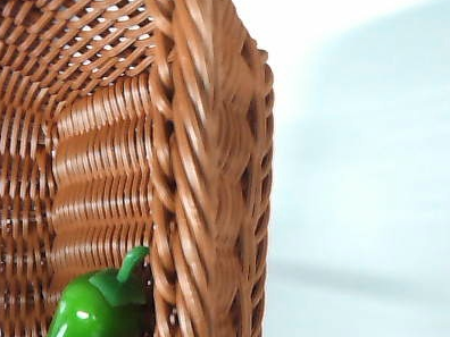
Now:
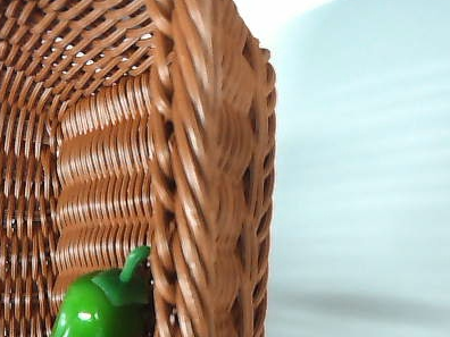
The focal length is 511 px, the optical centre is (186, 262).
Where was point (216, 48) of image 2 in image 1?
moved
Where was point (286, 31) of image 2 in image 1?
out of view
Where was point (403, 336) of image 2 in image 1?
out of view
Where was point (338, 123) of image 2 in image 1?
out of view
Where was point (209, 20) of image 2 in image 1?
moved
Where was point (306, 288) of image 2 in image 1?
[397, 258]
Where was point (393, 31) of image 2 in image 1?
out of view
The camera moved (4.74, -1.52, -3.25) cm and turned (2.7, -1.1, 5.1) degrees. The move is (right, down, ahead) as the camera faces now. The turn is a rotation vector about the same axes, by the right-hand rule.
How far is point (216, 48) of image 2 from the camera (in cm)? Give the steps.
In image 1: it moved, so can't triangulate
Depth by eye ≈ 11.5 cm
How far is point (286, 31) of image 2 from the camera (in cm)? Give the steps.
In image 1: out of view, so can't triangulate
Depth by eye ≈ 35.9 cm
